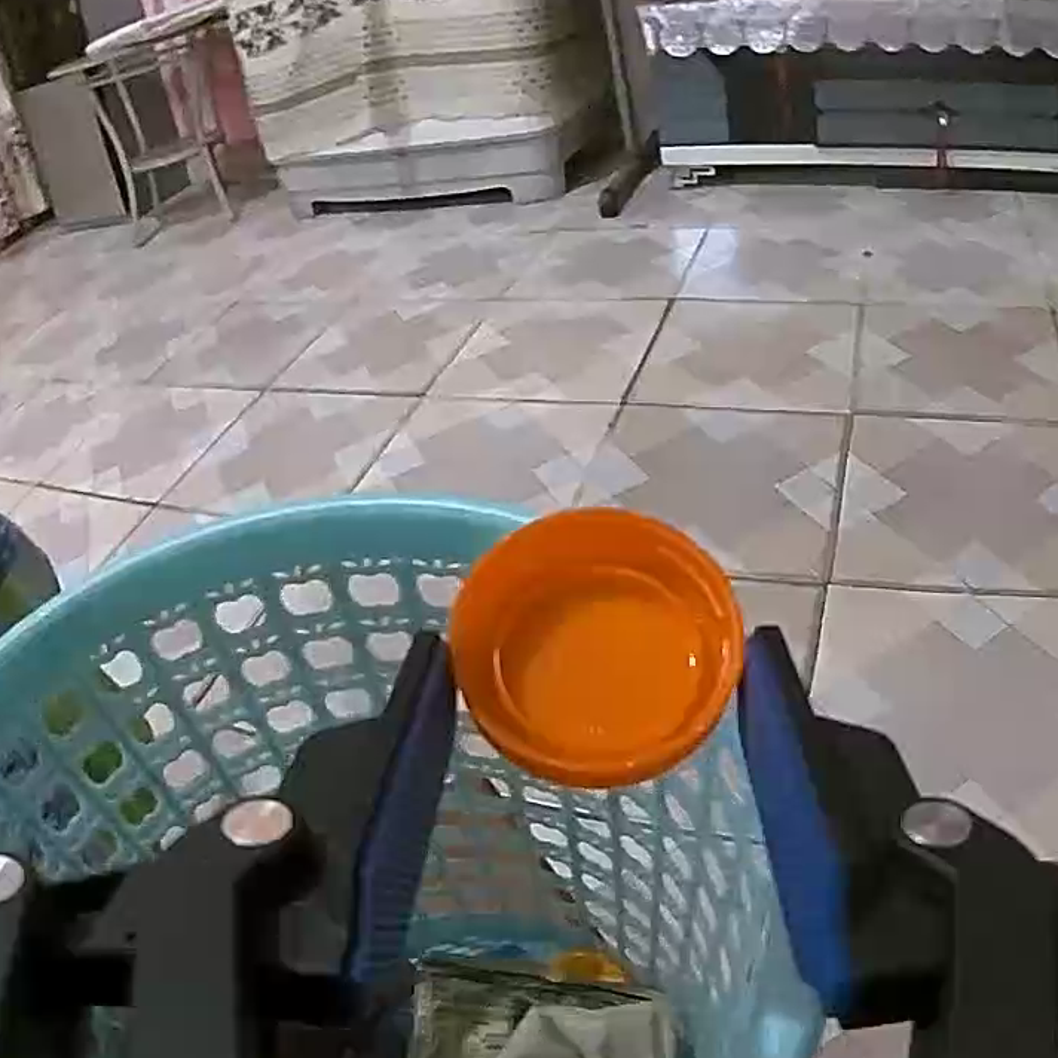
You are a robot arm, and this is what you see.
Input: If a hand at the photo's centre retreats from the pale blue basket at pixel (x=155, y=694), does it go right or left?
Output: right
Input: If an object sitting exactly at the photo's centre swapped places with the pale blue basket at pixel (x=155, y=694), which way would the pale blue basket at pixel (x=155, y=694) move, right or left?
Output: right
